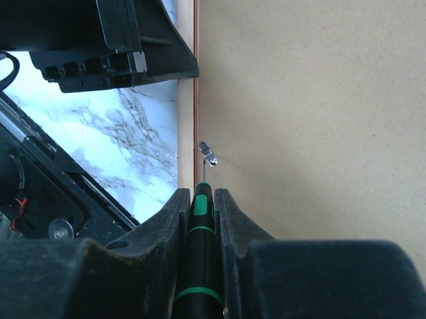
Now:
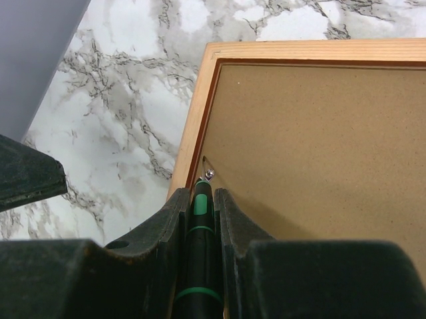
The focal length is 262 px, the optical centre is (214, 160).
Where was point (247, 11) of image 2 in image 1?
out of view
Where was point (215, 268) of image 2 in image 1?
on the gripper
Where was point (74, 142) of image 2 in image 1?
out of view
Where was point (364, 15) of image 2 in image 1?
out of view
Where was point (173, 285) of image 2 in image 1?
on the gripper
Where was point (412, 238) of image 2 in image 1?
out of view
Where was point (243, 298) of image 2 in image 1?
on the gripper
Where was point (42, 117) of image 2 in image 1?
out of view
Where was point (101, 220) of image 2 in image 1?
out of view
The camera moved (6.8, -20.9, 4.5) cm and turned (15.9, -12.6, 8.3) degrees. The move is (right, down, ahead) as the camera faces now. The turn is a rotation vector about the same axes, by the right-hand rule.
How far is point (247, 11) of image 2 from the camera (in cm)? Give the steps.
Same point in image 1: out of view, so can't triangulate
Estimated depth ≈ 22.3 cm
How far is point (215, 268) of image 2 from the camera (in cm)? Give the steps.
Same point in image 1: it moves with the camera, so can't triangulate
Estimated depth ≈ 9.2 cm
